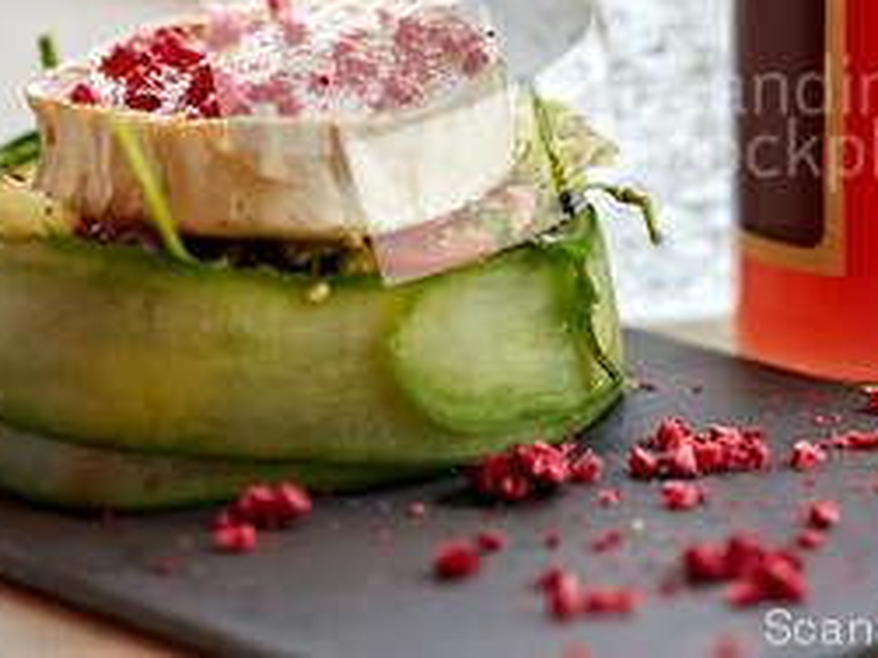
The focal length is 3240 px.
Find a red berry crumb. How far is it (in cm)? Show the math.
Position in the image: (746, 572)
Edge pixels: (683, 554), (806, 582)
Size in pixels = sqrt((806 - 683)^2 + (582 - 554)^2) = 126 px
True size ≈ 1.7 cm
Distance = focal length * true size / size in pixels = 3240 * 1.7 / 126 = 43.7 cm
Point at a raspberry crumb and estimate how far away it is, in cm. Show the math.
Position in the image: (522, 470)
Edge pixels: (470, 484), (575, 449)
Size in pixels = sqrt((575 - 470)^2 + (484 - 449)^2) = 111 px
True size ≈ 1.6 cm
Distance = focal length * true size / size in pixels = 3240 * 1.6 / 111 = 46.7 cm
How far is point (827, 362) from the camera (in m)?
0.524
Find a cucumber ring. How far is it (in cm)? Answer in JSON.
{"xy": [239, 372], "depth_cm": 46.2}
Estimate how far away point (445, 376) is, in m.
0.471
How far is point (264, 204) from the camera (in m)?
0.465
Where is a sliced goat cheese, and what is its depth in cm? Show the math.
Position in the image: (285, 117)
Edge pixels: (40, 131), (508, 103)
Size in pixels = sqrt((508 - 40)^2 + (131 - 103)^2) = 469 px
True size ≈ 6.9 cm
Distance = focal length * true size / size in pixels = 3240 * 6.9 / 469 = 47.7 cm
